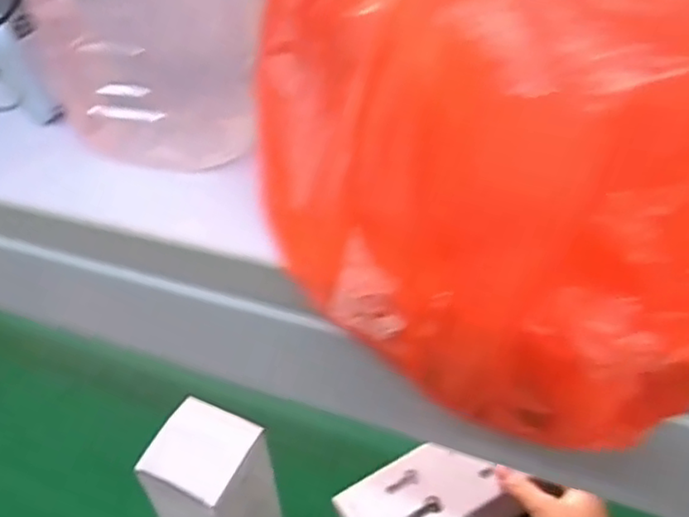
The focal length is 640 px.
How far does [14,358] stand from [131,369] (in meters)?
0.14

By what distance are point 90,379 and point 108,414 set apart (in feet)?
0.15

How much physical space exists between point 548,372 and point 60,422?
71.1cm

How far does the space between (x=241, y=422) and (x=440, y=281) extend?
386mm

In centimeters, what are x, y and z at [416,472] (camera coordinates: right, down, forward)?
(5.7, 17.9, 54.8)

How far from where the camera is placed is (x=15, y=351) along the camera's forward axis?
72.5 cm

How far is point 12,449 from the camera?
28.13 inches

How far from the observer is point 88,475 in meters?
0.70

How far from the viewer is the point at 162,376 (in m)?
0.74

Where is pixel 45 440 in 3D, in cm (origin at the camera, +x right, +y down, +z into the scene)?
(-35.3, 21.4, 71.4)

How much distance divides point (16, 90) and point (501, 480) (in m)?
0.45

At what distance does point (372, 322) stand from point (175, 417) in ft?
1.24

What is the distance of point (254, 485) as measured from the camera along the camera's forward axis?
0.49m

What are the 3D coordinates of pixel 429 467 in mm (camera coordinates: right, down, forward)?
(68, 175, 550)

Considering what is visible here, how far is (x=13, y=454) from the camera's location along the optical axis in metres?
0.71

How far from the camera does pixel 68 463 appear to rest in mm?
707

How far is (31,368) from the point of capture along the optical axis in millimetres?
726

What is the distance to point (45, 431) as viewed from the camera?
0.72m
